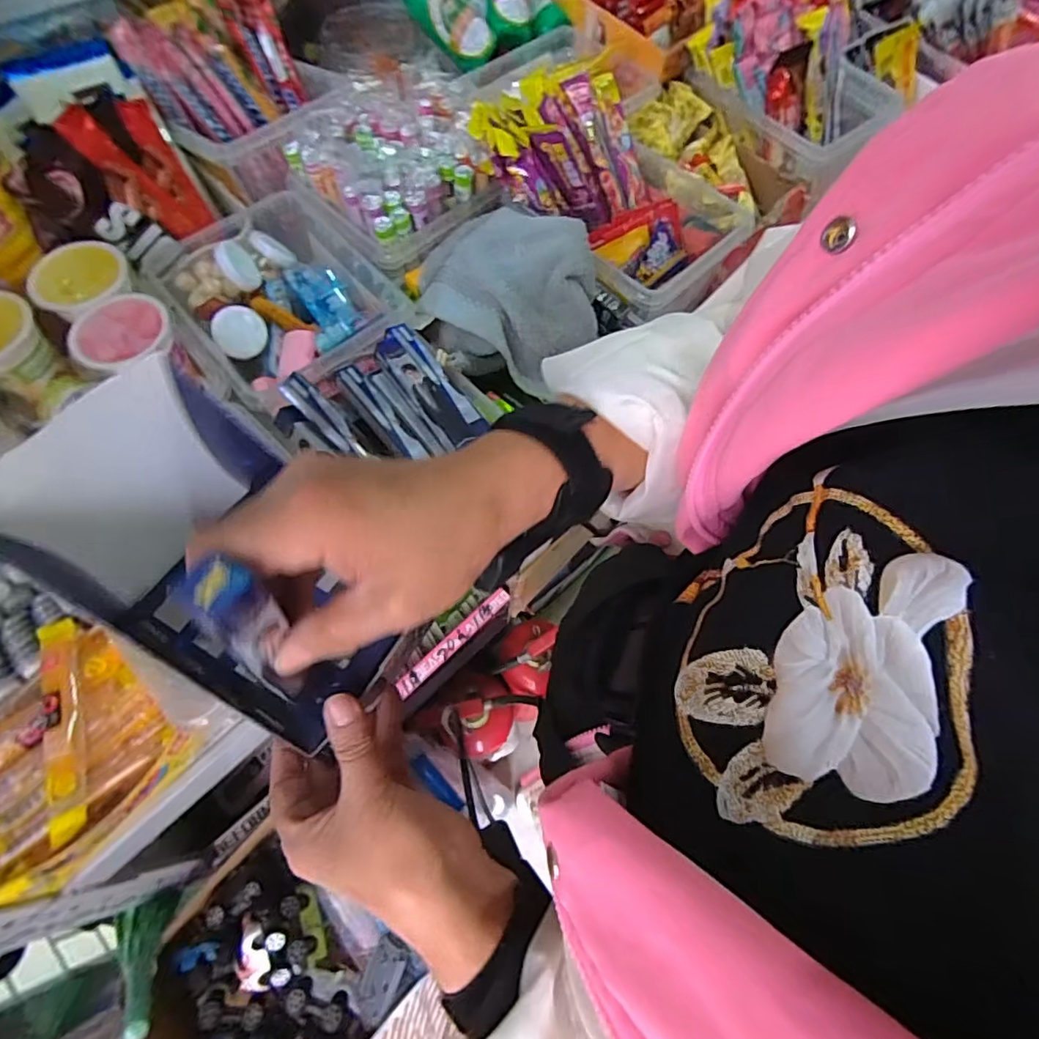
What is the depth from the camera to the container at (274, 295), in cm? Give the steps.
Edge pixels: (201, 346), (364, 236)
Actual size across the line of sight: about 17.4 cm
Apparent size = sqrt((364 - 201)^2 + (346 - 236)^2) = 197 px
Focal length: about 560 px
Depth = focal length * actual size / apparent size = 560 * 17.4 / 197 = 49.5 cm
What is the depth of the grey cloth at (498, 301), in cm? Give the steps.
Edge pixels: (533, 213), (533, 396)
Actual size across the line of sight: about 15.7 cm
Apparent size = 396 - 213 = 183 px
Depth = focal length * actual size / apparent size = 560 * 15.7 / 183 = 48.0 cm
